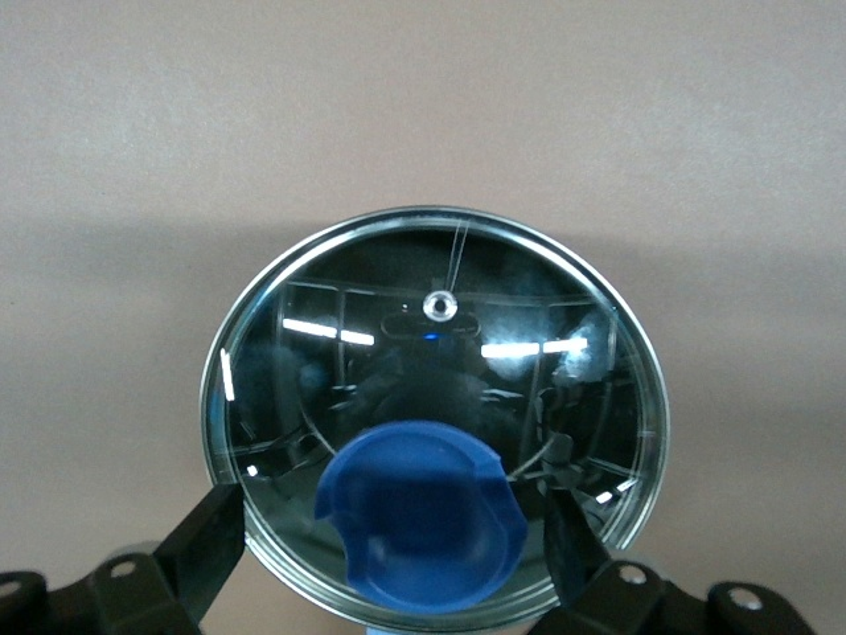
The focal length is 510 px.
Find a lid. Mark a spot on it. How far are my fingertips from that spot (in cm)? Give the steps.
Where the fingertips would meet: at (394, 517), depth: about 16.4 cm
Lid: at (454, 318), depth: about 18.1 cm
Forward = object depth - fingertip depth = 18.1 - 16.4 = 1.7 cm
Right of the fingertips: about 2.0 cm
Down from the fingertips: about -6.4 cm
Total distance = sqrt(forward^2 + right^2 + down^2) = sqrt(1.7^2 + 2.0^2 + (-6.4)^2) = 6.9 cm
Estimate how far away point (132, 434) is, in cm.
28.9
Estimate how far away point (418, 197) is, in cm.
25.0
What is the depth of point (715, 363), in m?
0.261
